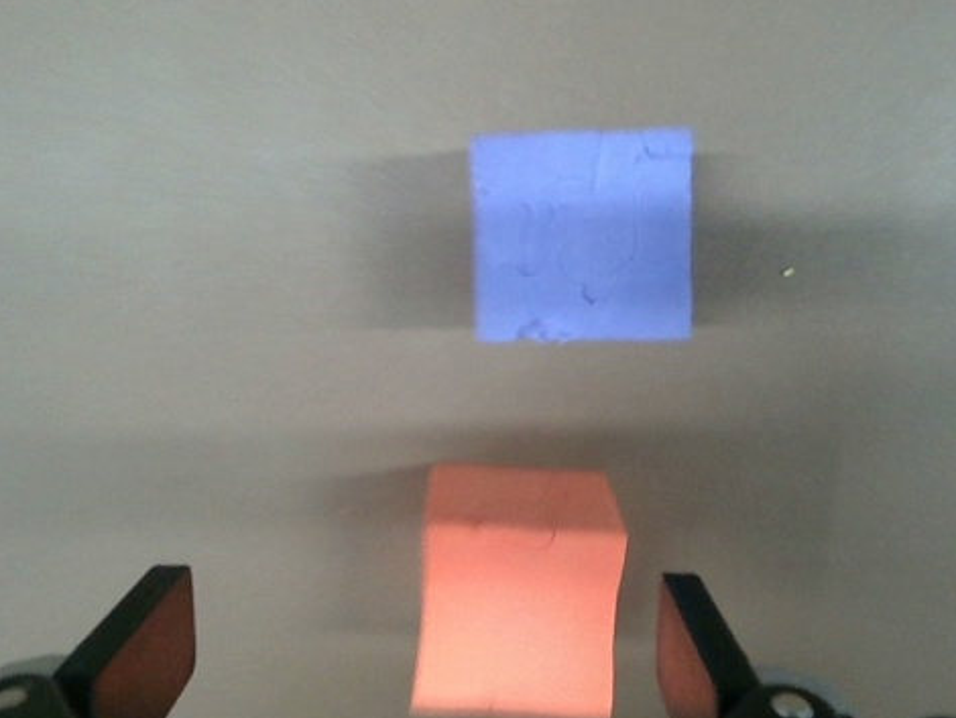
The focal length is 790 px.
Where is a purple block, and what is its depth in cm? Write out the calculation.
Pixel: (580, 212)
Edges: (476, 234), (690, 234)
Size in pixels = 690 - 476 = 214 px
Physical size: about 6.2 cm
Depth = focal length * physical size / size in pixels = 790 * 6.2 / 214 = 22.9 cm
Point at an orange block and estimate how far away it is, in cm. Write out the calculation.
Pixel: (525, 544)
Edges: (424, 586), (615, 600)
Size in pixels = sqrt((615 - 424)^2 + (600 - 586)^2) = 192 px
Physical size: about 5.8 cm
Depth = focal length * physical size / size in pixels = 790 * 5.8 / 192 = 23.9 cm
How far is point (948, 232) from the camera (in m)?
0.28
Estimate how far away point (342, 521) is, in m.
0.30
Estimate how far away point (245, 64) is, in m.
0.28
